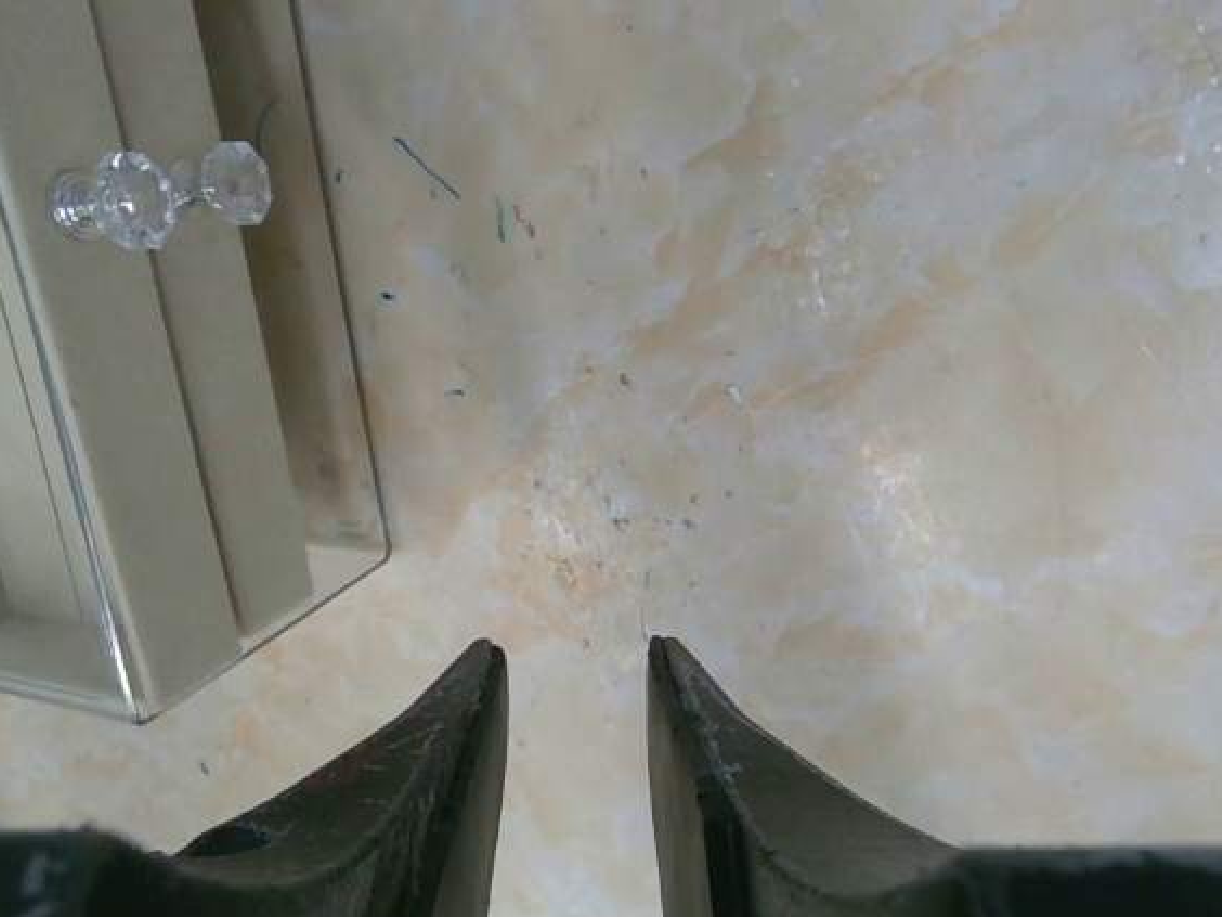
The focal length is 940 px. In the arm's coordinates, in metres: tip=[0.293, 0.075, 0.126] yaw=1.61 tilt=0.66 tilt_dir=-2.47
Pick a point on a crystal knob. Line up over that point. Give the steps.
Crystal knob: at (111, 204)
Where the gripper would land: (762, 472)
Error right in the picture ≈ -0.107 m
Error up in the picture ≈ 0.066 m
Picture right, in the arm's axes = (cos(yaw), sin(yaw)) = (cos(1.61), sin(1.61)) = (-0.039, 0.999)
Picture up, in the arm's axes = (-sin(yaw), cos(yaw)) = (-0.999, -0.039)
Move = error right × picture right + error up × picture up = -0.107 × (-0.039, 0.999) + 0.066 × (-0.999, -0.039) = (-0.062, -0.109) m
Goal = tip + move = (0.293, 0.075) + (-0.062, -0.109) = (0.231, -0.034) m
Distance to move = √((-0.062)² + (-0.109)²) = 0.125 m
Lined up before the move (within 0.02 m)? 0.125 ≥ 0.02, so no
